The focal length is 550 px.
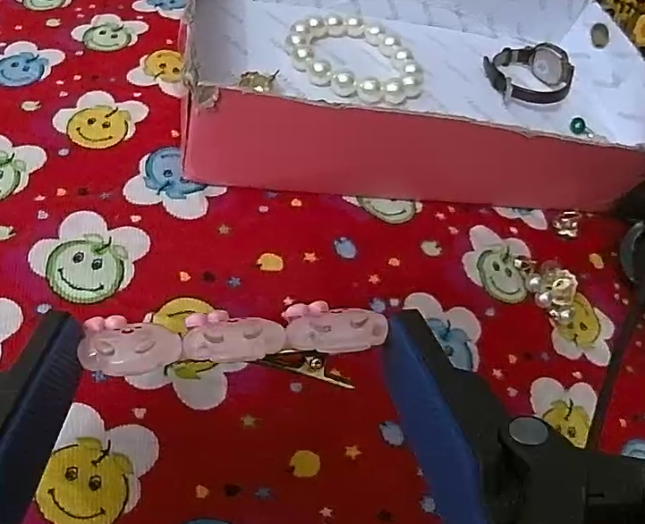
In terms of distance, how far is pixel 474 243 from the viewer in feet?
0.766

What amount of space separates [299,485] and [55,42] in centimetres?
23.9

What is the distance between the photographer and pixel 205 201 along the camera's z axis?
0.686 ft

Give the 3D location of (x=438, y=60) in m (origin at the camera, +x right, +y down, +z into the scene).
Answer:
(0.075, -0.121, 0.320)

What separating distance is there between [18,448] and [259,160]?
15.2 centimetres

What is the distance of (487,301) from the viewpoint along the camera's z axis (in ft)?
0.714

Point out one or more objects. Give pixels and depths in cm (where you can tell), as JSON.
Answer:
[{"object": "pink hair clip", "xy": [232, 343], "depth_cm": 10.7}, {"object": "dark-strapped watch", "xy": [531, 71], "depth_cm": 34.5}, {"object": "pink box", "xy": [384, 160], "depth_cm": 21.4}, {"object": "pearl bracelet", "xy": [357, 57]}]

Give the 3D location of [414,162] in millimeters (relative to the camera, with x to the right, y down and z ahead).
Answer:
(37, -39, 217)

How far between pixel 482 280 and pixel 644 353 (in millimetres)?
93

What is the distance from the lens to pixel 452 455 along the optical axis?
0.082 m

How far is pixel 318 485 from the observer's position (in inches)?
6.24

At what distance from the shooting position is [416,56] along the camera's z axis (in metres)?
0.315

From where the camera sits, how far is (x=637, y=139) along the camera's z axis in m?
0.317

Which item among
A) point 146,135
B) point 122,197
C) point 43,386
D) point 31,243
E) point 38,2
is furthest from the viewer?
point 38,2

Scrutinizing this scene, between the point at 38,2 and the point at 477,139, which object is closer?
the point at 477,139

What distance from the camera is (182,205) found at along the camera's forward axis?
205 millimetres

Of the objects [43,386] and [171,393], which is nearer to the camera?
[43,386]

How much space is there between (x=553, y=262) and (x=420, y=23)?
200 millimetres
